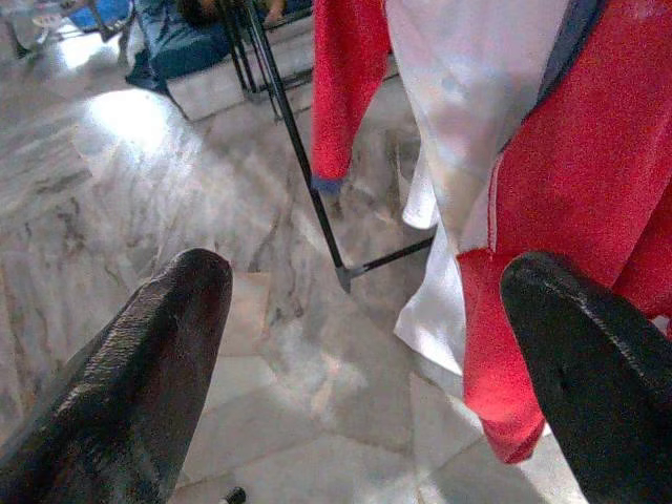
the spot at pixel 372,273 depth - 907 mm
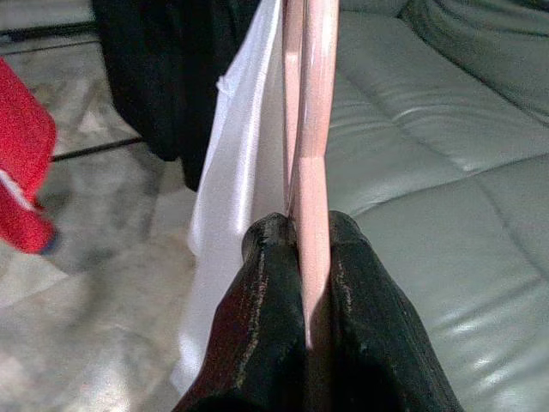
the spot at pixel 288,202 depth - 84 mm
